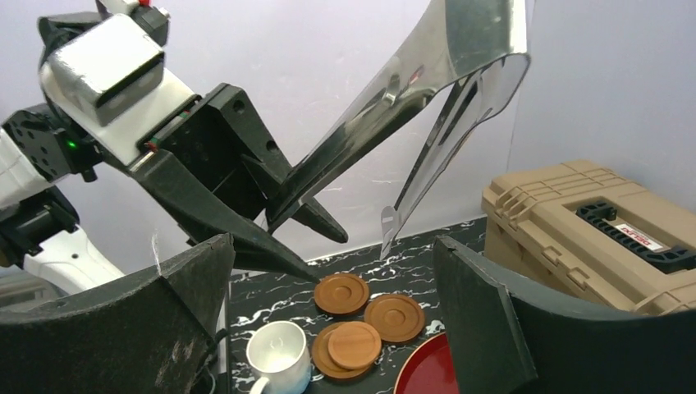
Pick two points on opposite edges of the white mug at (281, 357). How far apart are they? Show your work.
Physical size ≈ 9.2 cm
Edge pixels: (246, 357), (310, 357)
Size in the image = 310 - 246 = 64 px
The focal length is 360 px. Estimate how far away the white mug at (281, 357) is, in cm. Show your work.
Depth = focal length * physical size / size in the image = 360 * 9.2 / 64 = 51.7 cm
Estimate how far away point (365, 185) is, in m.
0.815
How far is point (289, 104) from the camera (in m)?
0.678
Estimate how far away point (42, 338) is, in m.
0.056
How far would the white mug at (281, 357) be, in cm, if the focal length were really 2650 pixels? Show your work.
Depth = focal length * physical size / size in the image = 2650 * 9.2 / 64 = 380.9 cm
